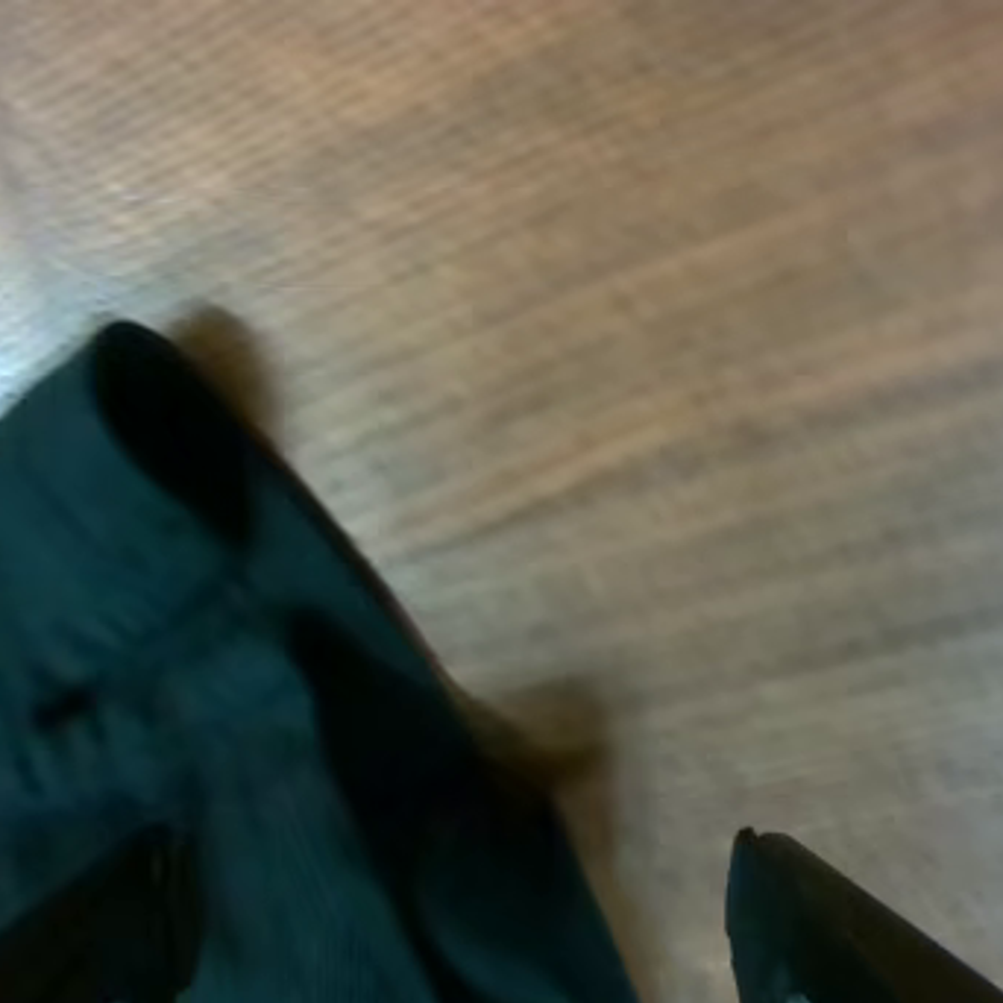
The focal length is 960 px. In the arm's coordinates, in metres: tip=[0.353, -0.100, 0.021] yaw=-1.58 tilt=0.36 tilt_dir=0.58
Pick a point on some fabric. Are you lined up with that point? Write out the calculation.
Fabric: at (98, 661)
Where the gripper would land: (513, 757)
Error right in the image ≈ -0.060 m
Error up in the image ≈ 0.009 m
Image right, in the arm's axes = (cos(yaw), sin(yaw)) = (cos(-1.58), sin(-1.58)) = (-0.009, -1.000)
Image up, in the arm's axes = (-sin(yaw), cos(yaw)) = (1.000, -0.009)
Move = error right · image right + error up · image up = -0.060 · (-0.009, -1.000) + 0.009 · (1.000, -0.009) = (0.010, 0.060) m
Target = tip + move = (0.353, -0.100) + (0.010, 0.060) = (0.363, -0.040) m
Length of the move = √(0.010² + 0.060²) = 0.061 m
Lined up (within 0.02 m)? 0.061 ≥ 0.02, so no
